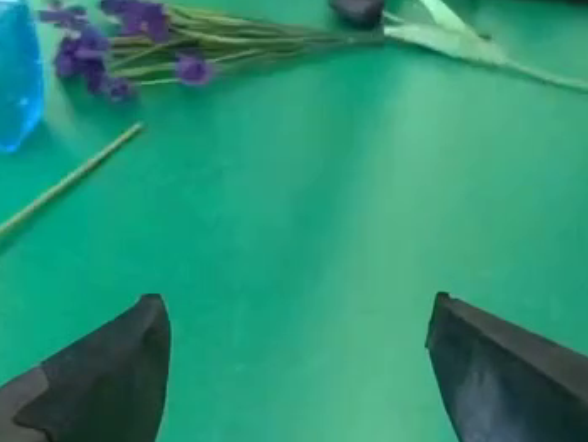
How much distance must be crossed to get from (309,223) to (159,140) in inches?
4.78

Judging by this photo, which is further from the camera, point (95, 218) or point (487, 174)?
point (487, 174)

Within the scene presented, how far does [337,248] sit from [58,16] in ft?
0.925

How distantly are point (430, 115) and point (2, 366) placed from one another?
1.063 feet

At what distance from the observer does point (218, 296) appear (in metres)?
0.308

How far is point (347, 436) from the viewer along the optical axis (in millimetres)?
269

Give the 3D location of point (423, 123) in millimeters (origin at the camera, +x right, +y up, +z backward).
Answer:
(93, 70, -403)

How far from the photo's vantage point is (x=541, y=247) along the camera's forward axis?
0.347m

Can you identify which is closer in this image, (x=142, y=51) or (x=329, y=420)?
(x=329, y=420)

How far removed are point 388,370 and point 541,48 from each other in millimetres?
320

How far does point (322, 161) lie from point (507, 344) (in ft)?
0.973

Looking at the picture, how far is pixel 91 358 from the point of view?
0.243 feet

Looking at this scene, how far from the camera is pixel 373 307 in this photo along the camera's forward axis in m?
0.312

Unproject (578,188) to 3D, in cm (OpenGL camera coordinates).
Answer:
(18.9, 2.2, -37.8)

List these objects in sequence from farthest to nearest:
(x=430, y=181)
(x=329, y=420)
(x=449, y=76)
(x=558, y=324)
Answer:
(x=449, y=76), (x=430, y=181), (x=558, y=324), (x=329, y=420)

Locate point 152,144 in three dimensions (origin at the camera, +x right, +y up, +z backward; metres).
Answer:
(-0.098, 0.053, -0.371)

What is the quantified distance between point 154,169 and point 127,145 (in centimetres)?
3.0

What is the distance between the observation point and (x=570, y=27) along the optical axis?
0.485m

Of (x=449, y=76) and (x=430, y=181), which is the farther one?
(x=449, y=76)

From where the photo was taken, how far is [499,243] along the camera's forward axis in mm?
346

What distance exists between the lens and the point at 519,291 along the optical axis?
1.075 feet

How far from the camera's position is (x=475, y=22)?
479 mm

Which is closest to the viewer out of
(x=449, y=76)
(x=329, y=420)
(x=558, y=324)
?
(x=329, y=420)
